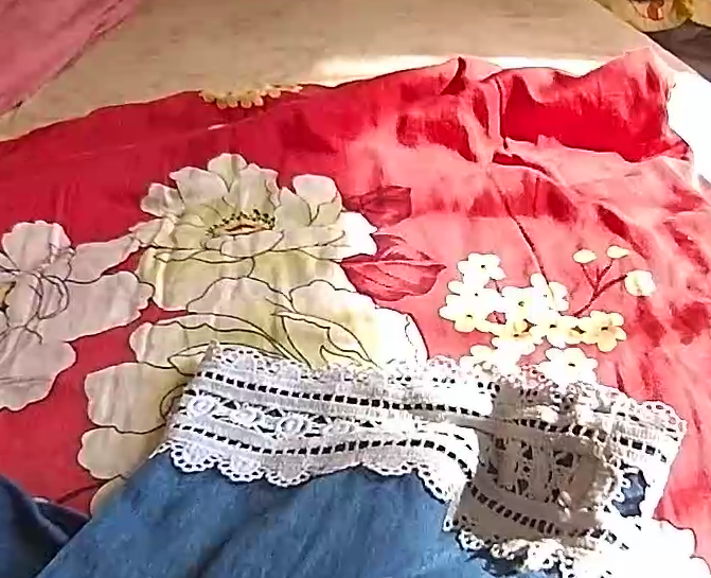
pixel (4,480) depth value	20.8 cm
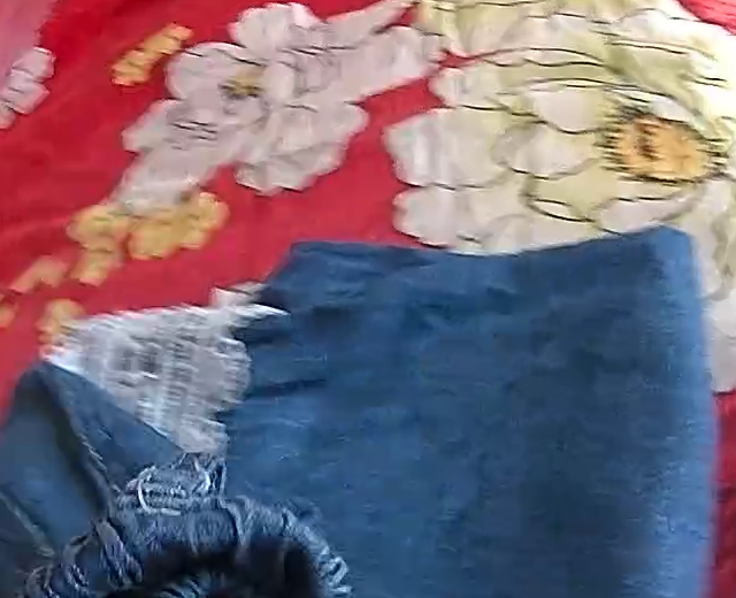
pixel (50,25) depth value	59.4 cm
